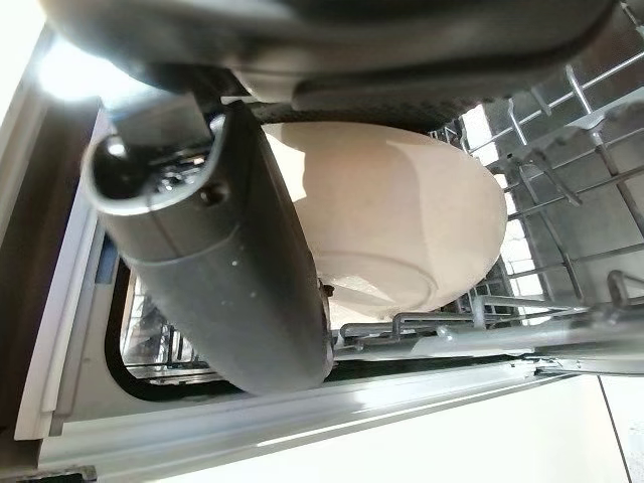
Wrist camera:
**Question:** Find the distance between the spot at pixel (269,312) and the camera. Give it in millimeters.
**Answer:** 68 millimeters

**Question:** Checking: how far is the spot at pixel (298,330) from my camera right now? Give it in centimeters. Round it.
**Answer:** 8 centimeters

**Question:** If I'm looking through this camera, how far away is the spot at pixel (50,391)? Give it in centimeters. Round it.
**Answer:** 13 centimeters

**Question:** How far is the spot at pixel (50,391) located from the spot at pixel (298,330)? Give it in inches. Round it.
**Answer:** 5 inches

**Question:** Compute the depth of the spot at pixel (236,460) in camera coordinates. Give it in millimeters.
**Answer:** 170 millimeters

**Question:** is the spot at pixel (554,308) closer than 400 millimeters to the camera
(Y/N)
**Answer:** Y

